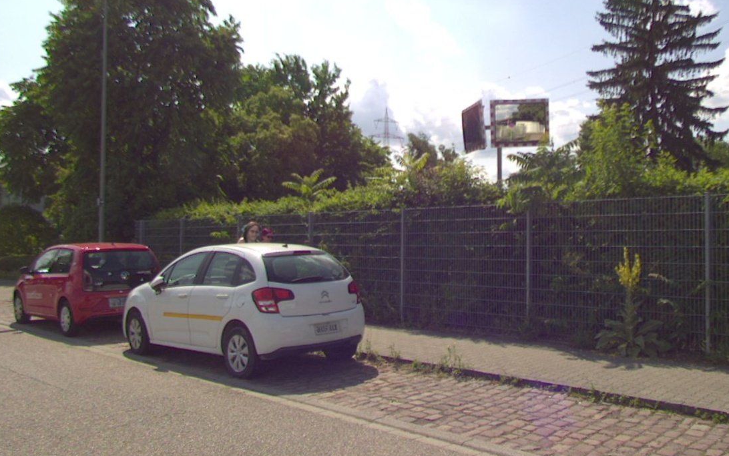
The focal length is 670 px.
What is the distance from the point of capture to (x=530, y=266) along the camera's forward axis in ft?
33.3

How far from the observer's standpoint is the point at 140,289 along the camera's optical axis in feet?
31.3

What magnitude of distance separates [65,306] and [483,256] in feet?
22.3

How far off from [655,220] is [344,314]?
419cm

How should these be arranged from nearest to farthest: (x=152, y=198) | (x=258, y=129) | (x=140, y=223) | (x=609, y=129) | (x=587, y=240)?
(x=587, y=240) → (x=609, y=129) → (x=140, y=223) → (x=152, y=198) → (x=258, y=129)

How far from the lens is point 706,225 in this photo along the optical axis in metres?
8.01

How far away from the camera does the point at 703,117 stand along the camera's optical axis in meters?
42.1

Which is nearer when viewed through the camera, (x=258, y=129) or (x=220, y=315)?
(x=220, y=315)

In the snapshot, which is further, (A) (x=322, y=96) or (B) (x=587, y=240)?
(A) (x=322, y=96)

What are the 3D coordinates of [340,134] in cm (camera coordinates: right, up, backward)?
(-101, 393, -2898)

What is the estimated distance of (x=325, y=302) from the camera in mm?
7873

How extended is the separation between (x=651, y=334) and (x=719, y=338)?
2.64 ft

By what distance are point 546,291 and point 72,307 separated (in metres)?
7.33

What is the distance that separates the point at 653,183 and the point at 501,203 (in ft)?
7.83

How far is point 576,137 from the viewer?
368 inches

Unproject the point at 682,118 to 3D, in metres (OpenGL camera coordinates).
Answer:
(19.76, 6.62, -39.79)

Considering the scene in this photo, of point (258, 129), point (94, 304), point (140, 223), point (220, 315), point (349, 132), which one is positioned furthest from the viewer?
point (349, 132)

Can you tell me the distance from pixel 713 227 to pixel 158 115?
61.5 feet

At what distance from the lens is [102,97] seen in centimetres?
1994

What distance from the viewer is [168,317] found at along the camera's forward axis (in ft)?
28.9

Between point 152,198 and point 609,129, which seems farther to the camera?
point 152,198

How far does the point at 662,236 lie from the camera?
8.43 meters

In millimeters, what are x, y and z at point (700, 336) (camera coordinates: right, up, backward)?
(4047, -1274, -7722)
